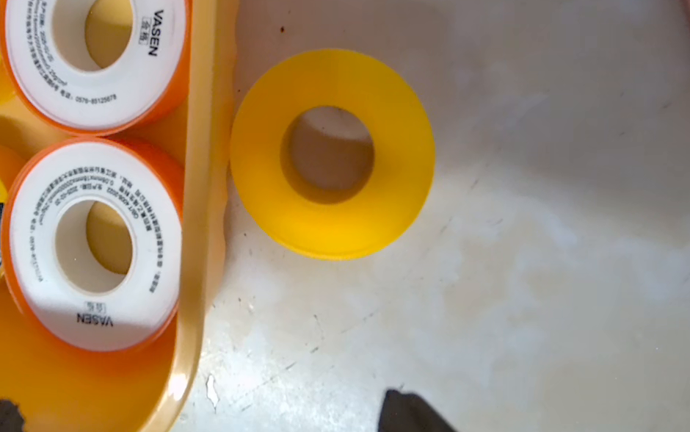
- Distance from camera to point x=393, y=364 minus distance to point x=142, y=410: what is it? No need to be exact.
- approx. 2 inches
- Depth of the lone yellow roll at pixel x=332, y=154 from the viewer? No need to be exact.
- approx. 7 inches
- As seen in the photo, which lies farther from the camera: point x=57, y=98 or point x=603, y=289?
- point x=603, y=289
